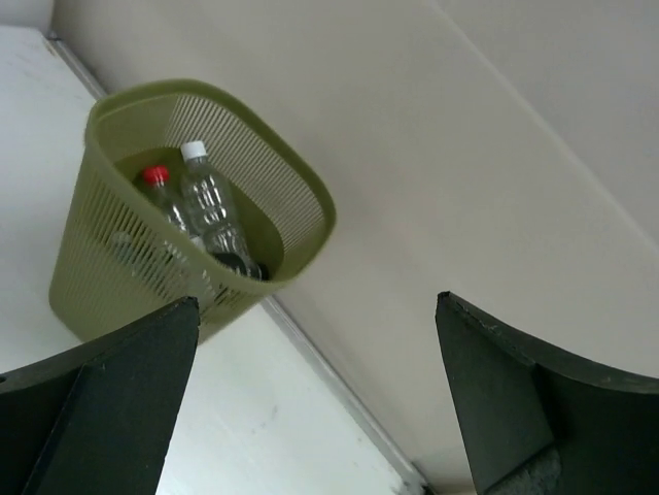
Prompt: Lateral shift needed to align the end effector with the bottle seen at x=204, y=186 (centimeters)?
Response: Left 15.7 centimeters.

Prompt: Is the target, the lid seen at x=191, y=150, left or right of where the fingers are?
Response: Left.

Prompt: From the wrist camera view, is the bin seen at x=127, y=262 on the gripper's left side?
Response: Yes.

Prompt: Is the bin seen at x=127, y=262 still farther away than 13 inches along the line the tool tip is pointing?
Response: No.

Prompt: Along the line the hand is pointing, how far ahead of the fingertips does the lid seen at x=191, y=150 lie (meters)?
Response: 0.350 meters.

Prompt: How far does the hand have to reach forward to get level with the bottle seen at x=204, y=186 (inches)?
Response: 12.6 inches.

